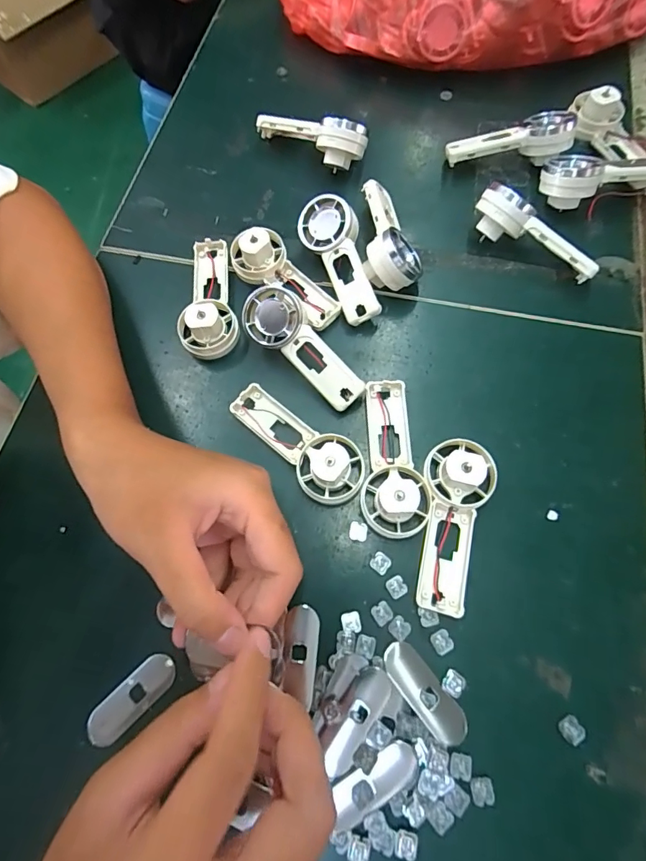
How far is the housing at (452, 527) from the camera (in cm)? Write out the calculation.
Endpoints: (468, 439), (425, 610)
Physical size ~ 9.7 cm
Size in the image = sqrt((468 - 425)**2 + (610 - 439)**2) = 176 px
Focal length ~ 450 px
Depth = focal length * physical size / size in the image = 450 * 9.7 / 176 = 24.8 cm
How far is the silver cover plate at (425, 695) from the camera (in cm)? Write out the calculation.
Endpoints: (387, 648), (462, 742)
Physical size ~ 6.1 cm
Size in the image = sqrt((462 - 387)**2 + (742 - 648)**2) = 120 px
Depth = focal length * physical size / size in the image = 450 * 6.1 / 120 = 22.9 cm
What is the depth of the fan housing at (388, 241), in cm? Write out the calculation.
Endpoints: (364, 183), (412, 285)
Physical size ~ 8.1 cm
Size in the image = sqrt((412 - 364)**2 + (285 - 183)**2) = 113 px
Depth = focal length * physical size / size in the image = 450 * 8.1 / 113 = 32.3 cm
